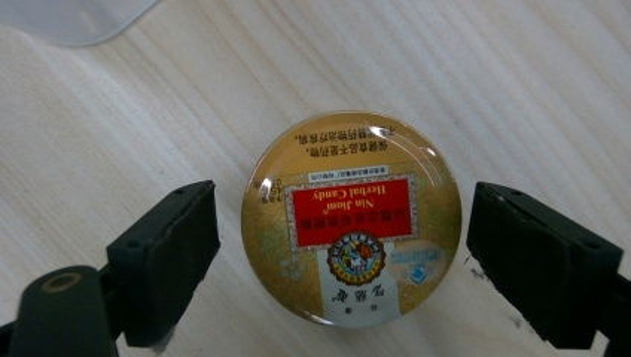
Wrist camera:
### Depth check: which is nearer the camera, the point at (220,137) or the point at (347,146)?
point at (347,146)

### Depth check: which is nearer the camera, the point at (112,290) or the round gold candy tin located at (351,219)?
point at (112,290)

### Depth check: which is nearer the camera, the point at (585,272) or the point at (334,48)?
point at (585,272)

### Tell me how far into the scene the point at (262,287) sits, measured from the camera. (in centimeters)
12.5

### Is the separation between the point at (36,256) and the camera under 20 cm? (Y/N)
Y

